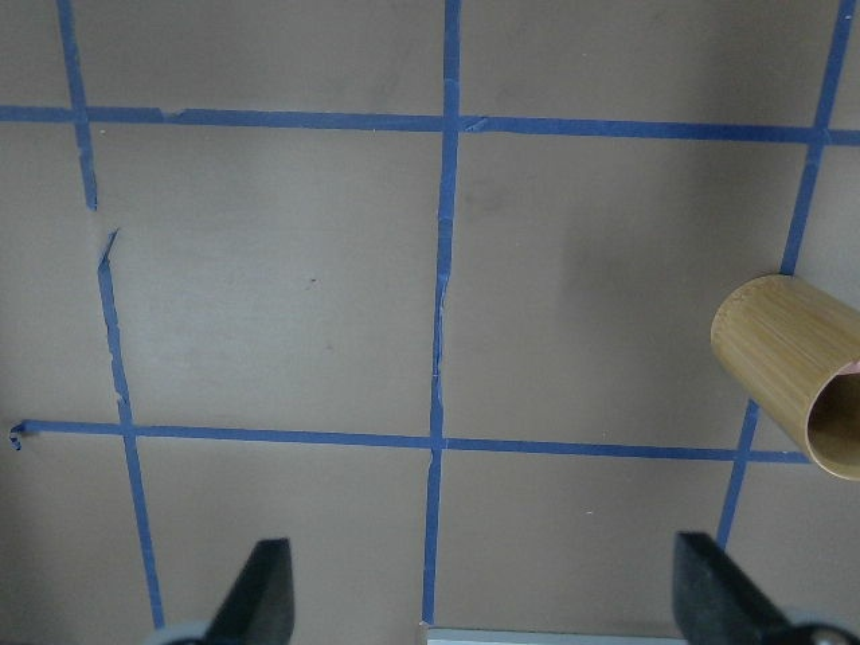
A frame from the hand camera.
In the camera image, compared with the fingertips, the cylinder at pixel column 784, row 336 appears higher.
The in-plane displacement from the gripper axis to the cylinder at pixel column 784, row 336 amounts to 19.6 cm to the right and 3.1 cm up.
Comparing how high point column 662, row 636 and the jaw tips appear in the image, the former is lower.
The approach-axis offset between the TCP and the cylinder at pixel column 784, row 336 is 21.2 cm.
